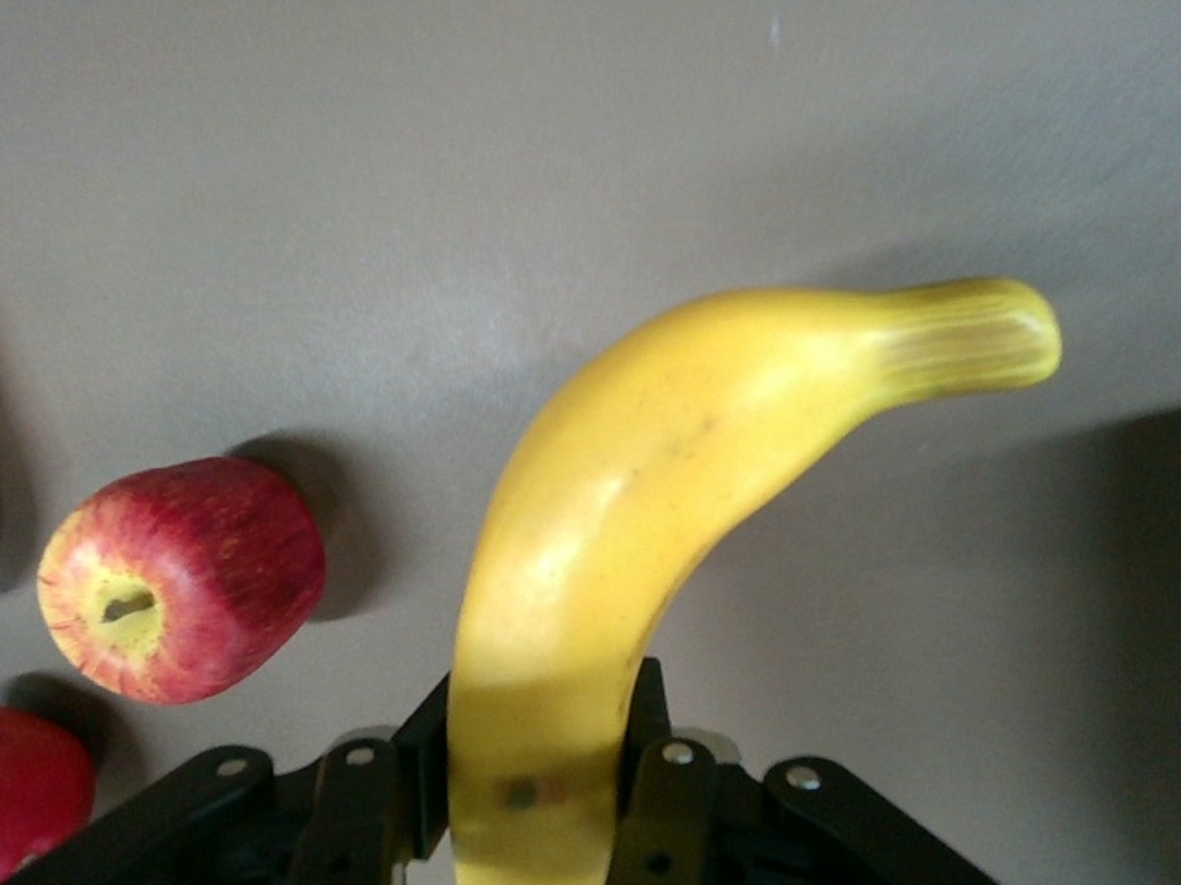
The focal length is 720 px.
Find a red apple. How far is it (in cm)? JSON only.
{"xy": [174, 576], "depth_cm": 19.3}
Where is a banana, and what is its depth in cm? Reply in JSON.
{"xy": [626, 515], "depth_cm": 11.1}
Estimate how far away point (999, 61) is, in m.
0.185
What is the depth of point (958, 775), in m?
0.231
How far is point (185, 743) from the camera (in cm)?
28.6
